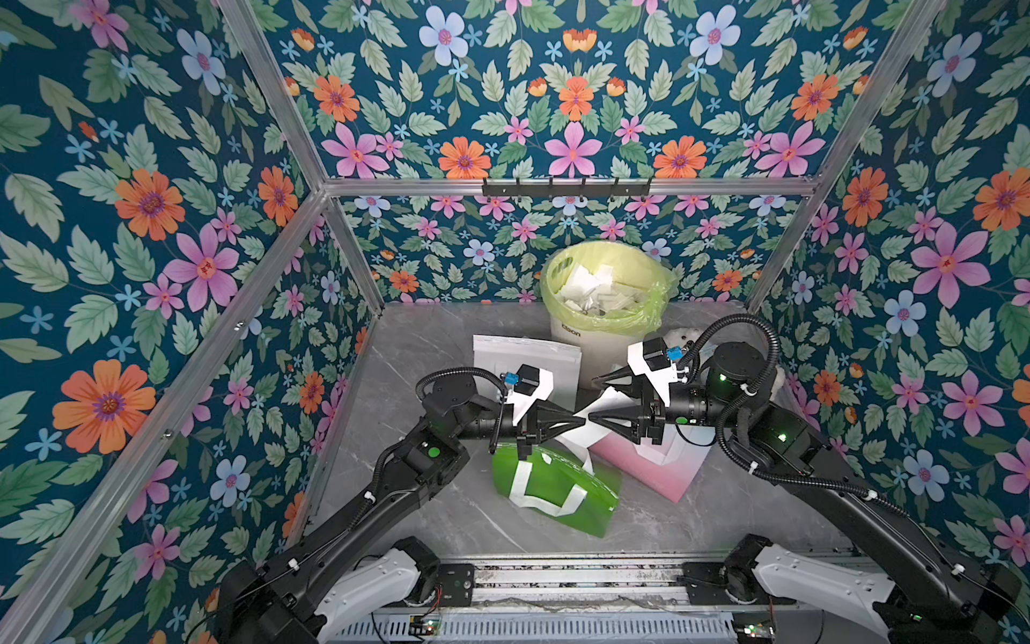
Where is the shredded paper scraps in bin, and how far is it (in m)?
(597, 292), 1.018 m
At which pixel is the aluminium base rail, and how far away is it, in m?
(554, 583), 0.763 m
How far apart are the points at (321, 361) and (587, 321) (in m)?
0.692
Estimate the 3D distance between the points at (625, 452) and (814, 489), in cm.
40.2
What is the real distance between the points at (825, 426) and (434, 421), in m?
0.953
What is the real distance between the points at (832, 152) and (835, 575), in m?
0.863
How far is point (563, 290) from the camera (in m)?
0.978
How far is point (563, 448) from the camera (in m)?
0.751
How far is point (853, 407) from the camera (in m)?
0.890
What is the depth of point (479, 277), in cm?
119.3
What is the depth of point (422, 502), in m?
0.522
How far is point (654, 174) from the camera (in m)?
0.944
